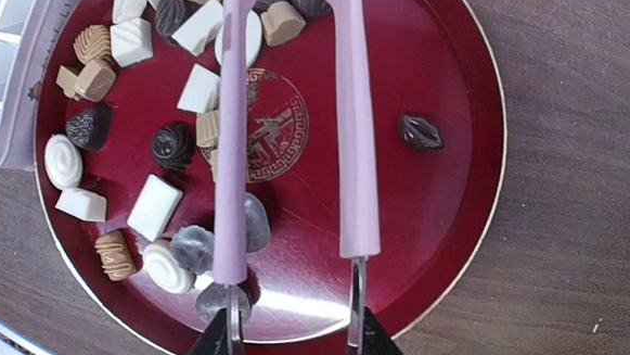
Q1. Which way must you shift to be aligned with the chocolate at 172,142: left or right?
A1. left

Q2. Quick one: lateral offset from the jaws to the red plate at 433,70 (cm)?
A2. right: 8.9 cm

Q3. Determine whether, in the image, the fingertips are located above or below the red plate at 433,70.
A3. below

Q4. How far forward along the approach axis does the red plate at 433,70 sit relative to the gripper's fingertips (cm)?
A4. 15.1 cm

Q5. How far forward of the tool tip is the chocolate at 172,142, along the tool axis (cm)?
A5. 12.4 cm

